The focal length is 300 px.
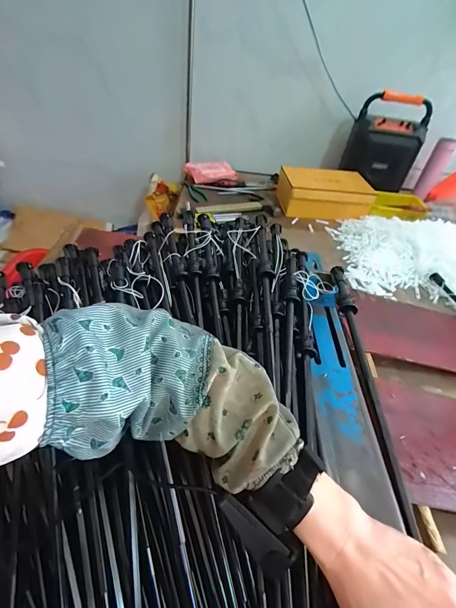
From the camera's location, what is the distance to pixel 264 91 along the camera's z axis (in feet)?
3.768

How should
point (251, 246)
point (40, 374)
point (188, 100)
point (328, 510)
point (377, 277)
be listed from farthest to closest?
point (188, 100) > point (377, 277) > point (251, 246) > point (328, 510) > point (40, 374)

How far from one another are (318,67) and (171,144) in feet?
2.158

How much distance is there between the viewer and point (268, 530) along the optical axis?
247 mm

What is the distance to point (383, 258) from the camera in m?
0.816

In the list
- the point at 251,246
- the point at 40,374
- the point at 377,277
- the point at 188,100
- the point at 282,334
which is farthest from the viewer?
the point at 188,100

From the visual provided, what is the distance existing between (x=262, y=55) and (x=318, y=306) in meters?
1.069

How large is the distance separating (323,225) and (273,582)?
89.9 cm

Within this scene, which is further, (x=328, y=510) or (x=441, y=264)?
(x=441, y=264)

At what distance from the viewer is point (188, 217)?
1.792 feet

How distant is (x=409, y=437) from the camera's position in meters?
0.408

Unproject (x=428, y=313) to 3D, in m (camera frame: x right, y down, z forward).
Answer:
(0.441, 0.021, 0.657)

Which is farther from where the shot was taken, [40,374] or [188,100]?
[188,100]

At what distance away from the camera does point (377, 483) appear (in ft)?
1.120

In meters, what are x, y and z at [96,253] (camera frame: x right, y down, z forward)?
(-0.205, -0.078, 0.467)

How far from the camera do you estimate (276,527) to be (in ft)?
0.823

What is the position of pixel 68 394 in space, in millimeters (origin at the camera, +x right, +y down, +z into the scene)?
(-100, 57, 187)

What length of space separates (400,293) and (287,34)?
1.086 metres

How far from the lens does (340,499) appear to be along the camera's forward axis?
0.242 m

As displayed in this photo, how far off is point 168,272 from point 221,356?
0.874 ft

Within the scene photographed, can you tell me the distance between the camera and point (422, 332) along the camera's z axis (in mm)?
619

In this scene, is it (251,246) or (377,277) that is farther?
(377,277)

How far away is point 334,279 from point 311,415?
0.769ft
